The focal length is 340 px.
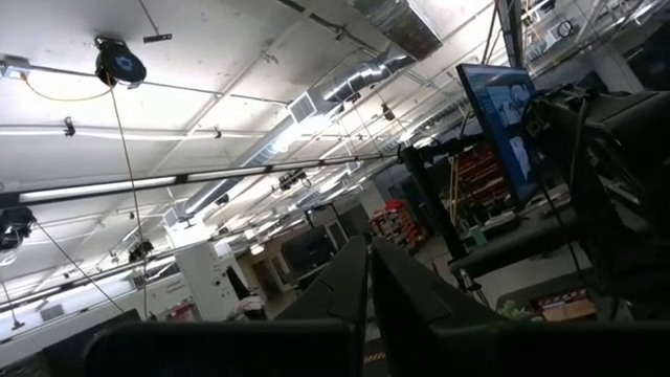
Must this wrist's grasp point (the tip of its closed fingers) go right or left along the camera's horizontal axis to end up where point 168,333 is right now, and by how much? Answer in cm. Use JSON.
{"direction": "left", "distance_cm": 2.8}

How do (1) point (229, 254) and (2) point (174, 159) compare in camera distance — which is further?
(1) point (229, 254)

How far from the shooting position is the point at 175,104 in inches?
121.76

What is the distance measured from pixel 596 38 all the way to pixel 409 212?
10.386 feet

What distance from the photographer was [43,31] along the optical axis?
194.6 cm

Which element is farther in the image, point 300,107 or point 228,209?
point 228,209

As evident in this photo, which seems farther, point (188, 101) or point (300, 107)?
point (300, 107)

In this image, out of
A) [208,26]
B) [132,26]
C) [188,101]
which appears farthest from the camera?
[188,101]

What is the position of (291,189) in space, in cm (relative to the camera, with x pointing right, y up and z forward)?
(-70.7, 4.1, 518.1)

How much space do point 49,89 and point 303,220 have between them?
10.926ft

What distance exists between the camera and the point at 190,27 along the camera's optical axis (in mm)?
2444

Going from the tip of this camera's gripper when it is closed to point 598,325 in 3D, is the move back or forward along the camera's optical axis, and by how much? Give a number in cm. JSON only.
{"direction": "back", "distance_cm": 7.4}

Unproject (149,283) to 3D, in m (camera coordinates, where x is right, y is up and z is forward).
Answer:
(-2.516, -1.220, 4.488)

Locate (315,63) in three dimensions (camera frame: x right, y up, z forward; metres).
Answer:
(-0.235, 1.350, 3.562)

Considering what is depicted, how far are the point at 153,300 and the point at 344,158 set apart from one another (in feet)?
10.707

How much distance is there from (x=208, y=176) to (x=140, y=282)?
245.6 cm

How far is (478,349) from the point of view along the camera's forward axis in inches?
1.60

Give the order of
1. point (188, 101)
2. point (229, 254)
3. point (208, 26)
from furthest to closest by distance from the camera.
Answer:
point (229, 254)
point (188, 101)
point (208, 26)

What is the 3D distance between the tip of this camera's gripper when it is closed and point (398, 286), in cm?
3.7

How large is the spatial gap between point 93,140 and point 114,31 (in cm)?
122.0

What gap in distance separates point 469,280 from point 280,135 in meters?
3.245

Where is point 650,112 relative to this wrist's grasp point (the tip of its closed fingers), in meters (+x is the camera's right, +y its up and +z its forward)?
(0.279, 0.092, 0.201)

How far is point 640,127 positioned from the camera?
0.311 metres

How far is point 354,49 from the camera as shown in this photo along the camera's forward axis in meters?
3.675

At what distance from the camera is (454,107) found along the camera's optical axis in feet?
16.860

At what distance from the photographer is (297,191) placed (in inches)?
204.56

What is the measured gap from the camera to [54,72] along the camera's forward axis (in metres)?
2.195
